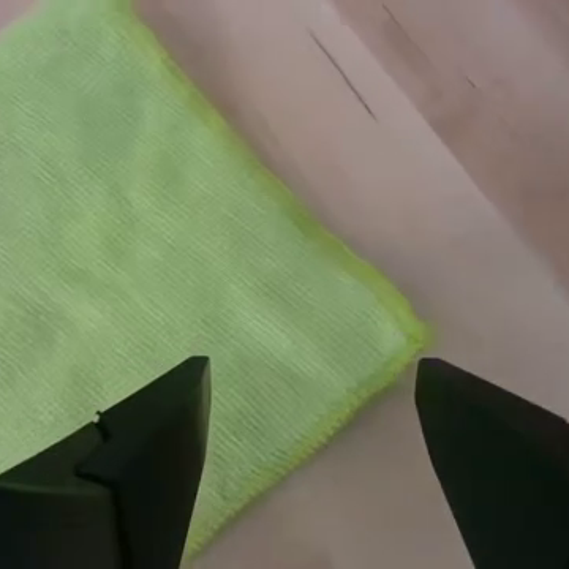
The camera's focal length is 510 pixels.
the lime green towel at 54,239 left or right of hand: Left.
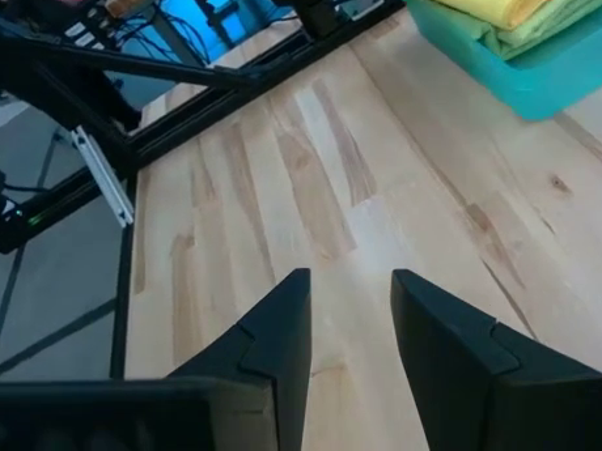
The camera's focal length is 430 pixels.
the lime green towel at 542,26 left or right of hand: Right.
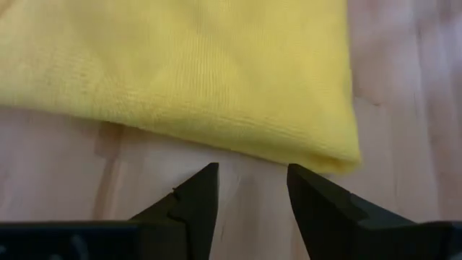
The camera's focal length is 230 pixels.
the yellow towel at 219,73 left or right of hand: Left.
